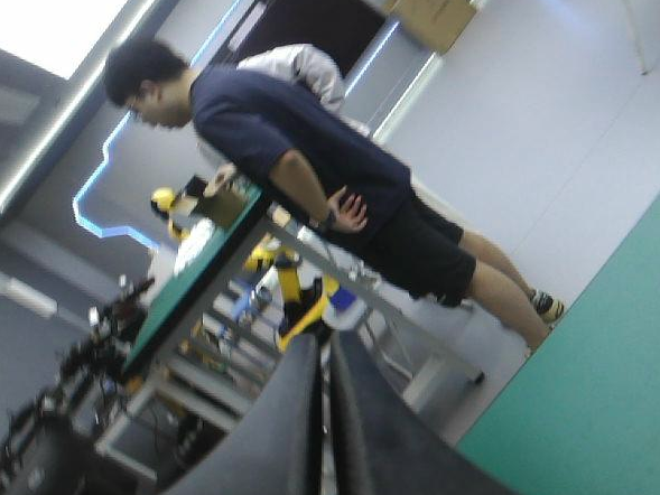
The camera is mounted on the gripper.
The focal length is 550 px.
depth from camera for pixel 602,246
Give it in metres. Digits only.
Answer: 1.92
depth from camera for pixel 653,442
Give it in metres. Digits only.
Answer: 0.47
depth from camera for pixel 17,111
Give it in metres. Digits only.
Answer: 4.40
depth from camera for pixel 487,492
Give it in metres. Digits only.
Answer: 0.06
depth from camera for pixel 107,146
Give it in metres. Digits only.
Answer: 5.15
